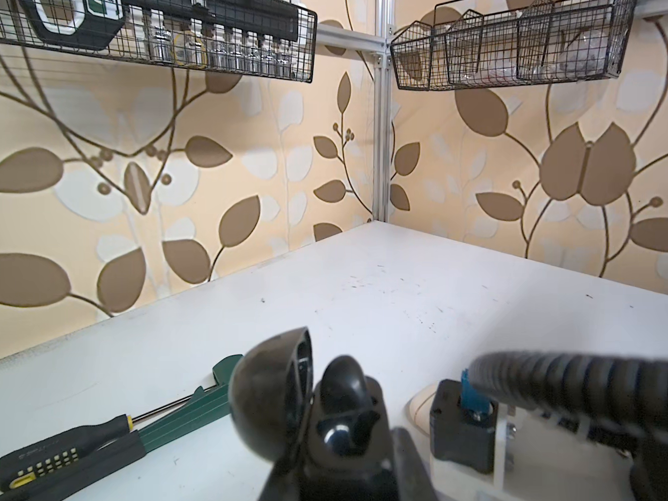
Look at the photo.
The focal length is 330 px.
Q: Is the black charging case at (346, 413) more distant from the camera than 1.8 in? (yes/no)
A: Yes
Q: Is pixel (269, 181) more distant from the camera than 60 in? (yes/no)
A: No
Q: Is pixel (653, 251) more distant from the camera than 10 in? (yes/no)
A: Yes
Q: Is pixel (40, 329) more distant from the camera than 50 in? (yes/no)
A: No
